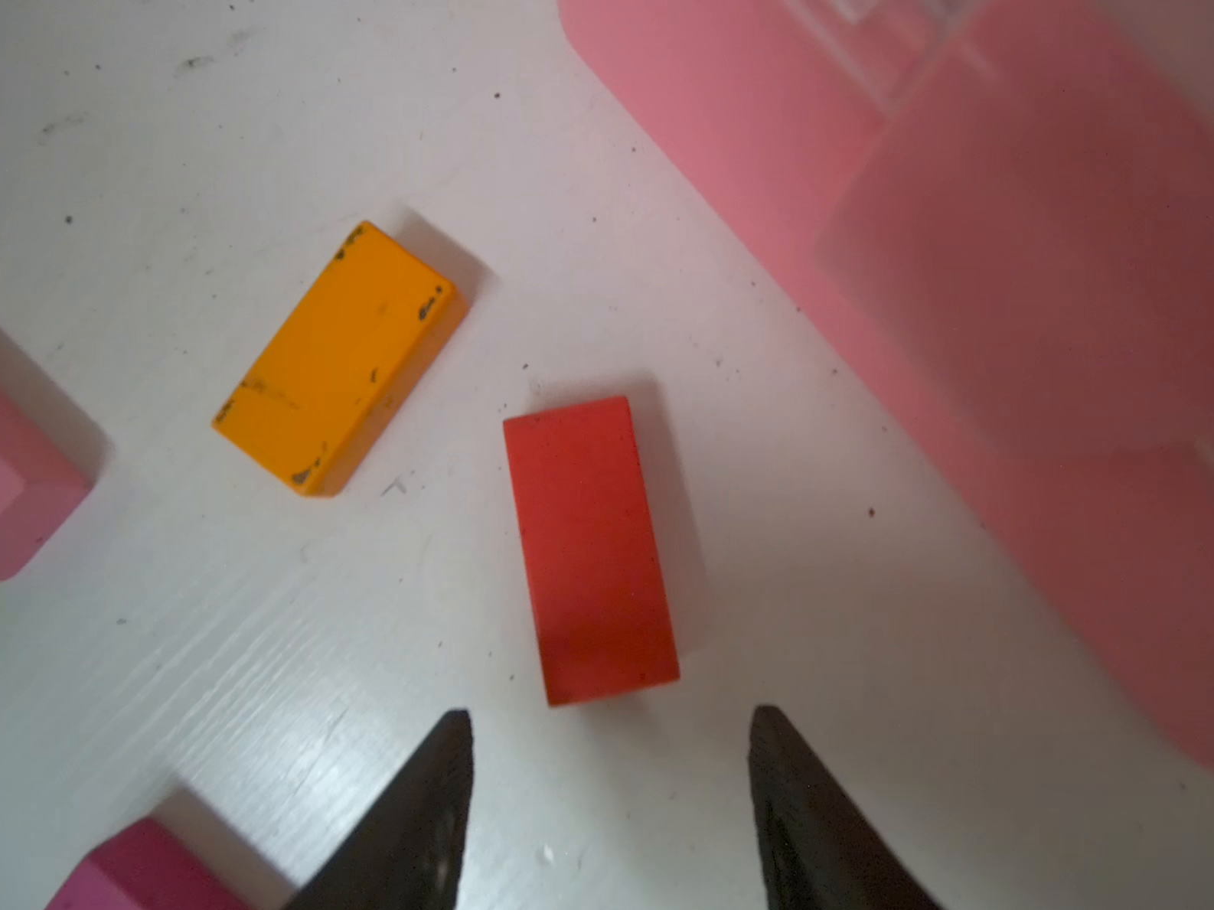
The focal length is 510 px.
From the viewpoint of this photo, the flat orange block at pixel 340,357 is 122 mm away.
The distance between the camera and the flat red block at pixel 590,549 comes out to 115 mm.
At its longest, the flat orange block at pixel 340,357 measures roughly 58 mm.
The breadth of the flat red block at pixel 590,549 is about 30 mm.
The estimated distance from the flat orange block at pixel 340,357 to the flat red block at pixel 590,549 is 73 mm.
